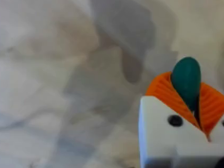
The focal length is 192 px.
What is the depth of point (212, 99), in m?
0.138
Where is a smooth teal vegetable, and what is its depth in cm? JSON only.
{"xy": [187, 81], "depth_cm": 14.8}
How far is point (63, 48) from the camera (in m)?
0.210
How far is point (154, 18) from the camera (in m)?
0.228
